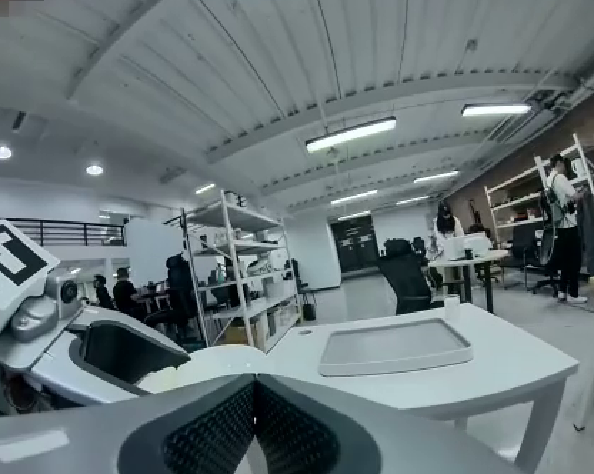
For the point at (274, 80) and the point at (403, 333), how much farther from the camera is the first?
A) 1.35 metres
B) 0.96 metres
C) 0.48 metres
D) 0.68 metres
A) 1.35 metres
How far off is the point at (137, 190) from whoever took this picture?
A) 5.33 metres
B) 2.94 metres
A) 5.33 metres
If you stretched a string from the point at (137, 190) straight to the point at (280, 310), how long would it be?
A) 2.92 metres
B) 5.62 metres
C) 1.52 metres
B) 5.62 metres
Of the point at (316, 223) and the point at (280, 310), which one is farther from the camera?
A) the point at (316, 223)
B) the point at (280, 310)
A) the point at (316, 223)
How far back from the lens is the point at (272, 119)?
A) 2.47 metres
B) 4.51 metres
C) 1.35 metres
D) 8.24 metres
A) 2.47 metres
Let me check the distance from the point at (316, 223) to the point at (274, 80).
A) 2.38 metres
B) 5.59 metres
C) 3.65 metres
C) 3.65 metres
